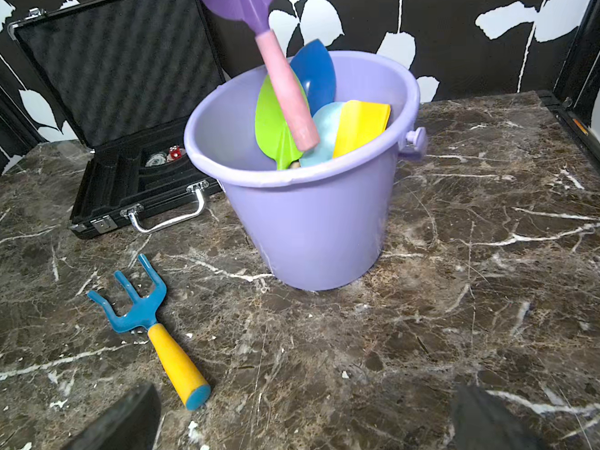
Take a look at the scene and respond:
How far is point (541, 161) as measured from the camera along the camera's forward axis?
426 millimetres

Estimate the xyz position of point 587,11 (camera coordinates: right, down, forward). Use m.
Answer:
(0.460, -0.319, 0.482)

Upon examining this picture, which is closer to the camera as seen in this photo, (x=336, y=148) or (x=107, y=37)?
(x=336, y=148)

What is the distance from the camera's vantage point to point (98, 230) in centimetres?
46.9

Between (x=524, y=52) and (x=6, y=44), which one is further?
(x=6, y=44)

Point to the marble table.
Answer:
(531,321)

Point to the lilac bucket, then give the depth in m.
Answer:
(318, 226), 0.259 m

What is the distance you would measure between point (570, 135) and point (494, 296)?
0.314 metres

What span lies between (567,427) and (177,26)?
0.709 meters

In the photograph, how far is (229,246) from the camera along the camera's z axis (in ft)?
1.392

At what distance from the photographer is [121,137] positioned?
609 mm

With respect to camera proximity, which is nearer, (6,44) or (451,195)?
(451,195)

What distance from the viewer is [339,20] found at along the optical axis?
0.542 metres

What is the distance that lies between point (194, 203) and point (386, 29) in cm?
44.1

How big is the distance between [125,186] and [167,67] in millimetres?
223

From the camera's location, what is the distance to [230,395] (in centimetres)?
29.6

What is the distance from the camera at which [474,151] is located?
1.521 feet

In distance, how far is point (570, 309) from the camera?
0.290 meters

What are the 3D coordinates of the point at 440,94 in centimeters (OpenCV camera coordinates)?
(27.9, -24.2, 60.3)
